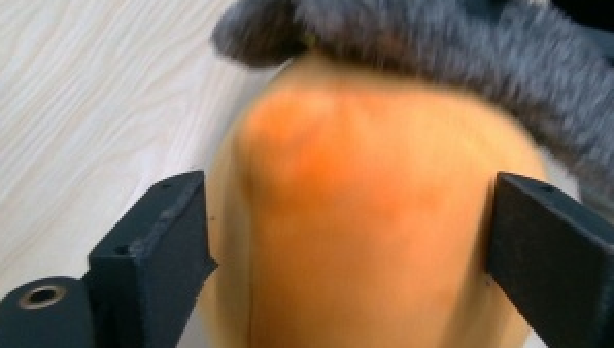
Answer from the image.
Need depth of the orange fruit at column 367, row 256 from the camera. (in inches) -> 4.3
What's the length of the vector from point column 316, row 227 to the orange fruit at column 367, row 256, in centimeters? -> 1.4
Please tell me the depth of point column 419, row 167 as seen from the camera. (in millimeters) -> 113
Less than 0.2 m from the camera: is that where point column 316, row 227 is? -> yes
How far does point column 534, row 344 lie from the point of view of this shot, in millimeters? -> 189
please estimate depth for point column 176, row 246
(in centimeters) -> 8.1
